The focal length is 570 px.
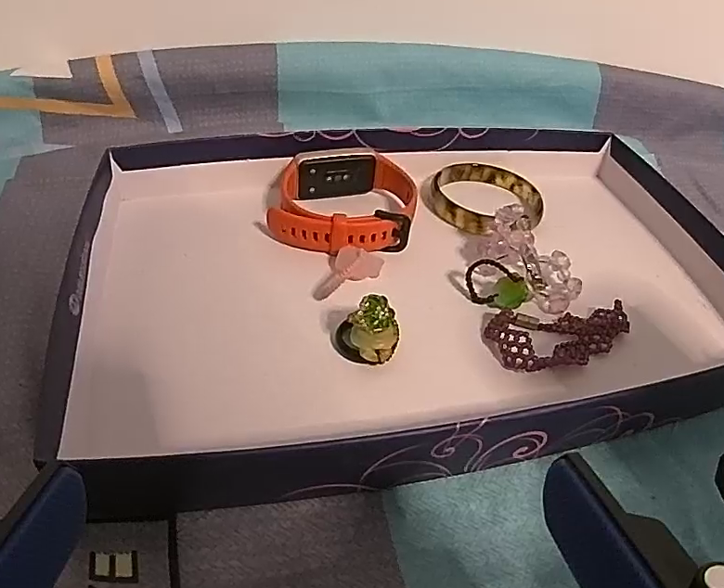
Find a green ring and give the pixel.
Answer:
(371, 334)

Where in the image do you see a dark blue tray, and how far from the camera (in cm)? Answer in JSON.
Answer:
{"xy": [402, 464], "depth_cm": 15.9}

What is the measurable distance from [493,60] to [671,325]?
0.797 feet

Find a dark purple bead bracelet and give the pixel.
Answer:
(555, 336)

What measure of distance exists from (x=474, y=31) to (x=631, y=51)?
0.15 meters

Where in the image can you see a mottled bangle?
(487, 197)

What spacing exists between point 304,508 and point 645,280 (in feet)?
0.66

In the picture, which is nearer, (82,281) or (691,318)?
(82,281)

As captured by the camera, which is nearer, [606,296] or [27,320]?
[27,320]

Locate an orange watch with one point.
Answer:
(342, 209)

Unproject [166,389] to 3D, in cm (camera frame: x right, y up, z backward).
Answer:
(-6.7, -3.3, -18.8)

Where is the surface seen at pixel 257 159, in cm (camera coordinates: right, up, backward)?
(-5.3, 6.9, -28.3)

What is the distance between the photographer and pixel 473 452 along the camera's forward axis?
6.47 inches

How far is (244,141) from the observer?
0.28m

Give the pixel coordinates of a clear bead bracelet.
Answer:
[532, 255]

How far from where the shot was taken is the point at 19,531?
74mm

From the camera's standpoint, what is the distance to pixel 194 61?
1.131ft

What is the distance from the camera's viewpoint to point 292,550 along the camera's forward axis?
0.496 ft

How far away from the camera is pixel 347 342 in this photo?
207 mm

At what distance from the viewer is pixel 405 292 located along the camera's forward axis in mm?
238

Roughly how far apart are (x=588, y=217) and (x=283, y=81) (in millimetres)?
214

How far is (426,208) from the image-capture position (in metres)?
0.29

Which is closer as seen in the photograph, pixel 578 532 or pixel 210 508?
pixel 578 532
